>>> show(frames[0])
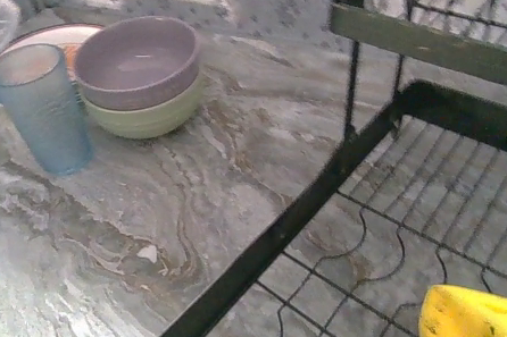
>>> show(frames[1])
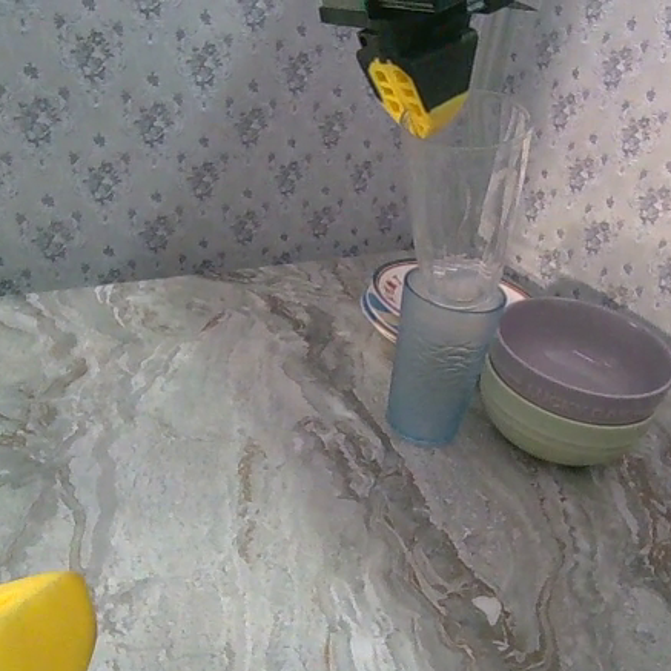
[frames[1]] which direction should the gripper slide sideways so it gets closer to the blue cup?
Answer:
right
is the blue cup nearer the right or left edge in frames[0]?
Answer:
left
